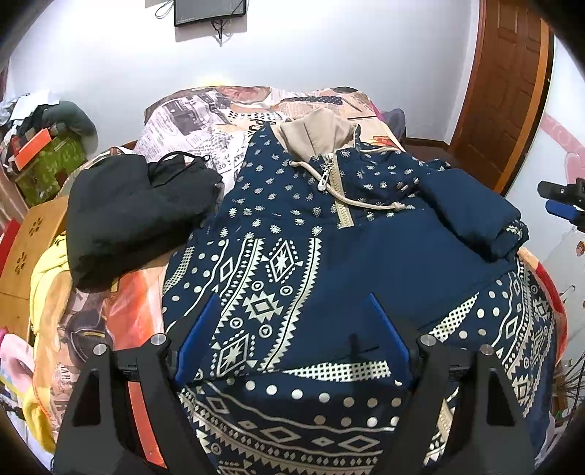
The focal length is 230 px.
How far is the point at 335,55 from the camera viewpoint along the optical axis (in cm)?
106.7

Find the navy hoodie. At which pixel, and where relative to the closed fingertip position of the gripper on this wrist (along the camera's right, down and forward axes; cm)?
(329, 249), offset (3.9, -2.1, 10.8)

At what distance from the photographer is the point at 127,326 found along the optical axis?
213 mm

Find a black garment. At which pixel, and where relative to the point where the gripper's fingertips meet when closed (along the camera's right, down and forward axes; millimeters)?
(132, 216), offset (-210, -61, 106)

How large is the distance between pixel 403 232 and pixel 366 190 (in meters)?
0.065

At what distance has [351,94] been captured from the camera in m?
0.647

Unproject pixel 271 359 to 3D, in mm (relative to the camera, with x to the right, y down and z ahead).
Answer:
(-17, 96, 155)

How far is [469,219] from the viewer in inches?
7.63

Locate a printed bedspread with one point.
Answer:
(190,121)

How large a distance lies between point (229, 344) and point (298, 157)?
0.244 m

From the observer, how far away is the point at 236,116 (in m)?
0.525

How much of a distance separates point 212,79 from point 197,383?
1427 mm

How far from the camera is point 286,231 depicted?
0.817 ft

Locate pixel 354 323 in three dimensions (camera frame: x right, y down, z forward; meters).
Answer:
(0.051, 0.074, 0.174)

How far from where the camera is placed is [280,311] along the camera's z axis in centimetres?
18.9

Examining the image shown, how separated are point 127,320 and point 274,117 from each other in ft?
1.866

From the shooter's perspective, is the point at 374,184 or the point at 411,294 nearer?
the point at 411,294

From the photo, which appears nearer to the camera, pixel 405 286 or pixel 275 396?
pixel 275 396

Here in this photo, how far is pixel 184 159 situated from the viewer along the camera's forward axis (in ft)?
1.310

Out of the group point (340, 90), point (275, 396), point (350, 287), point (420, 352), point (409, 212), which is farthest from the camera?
point (340, 90)
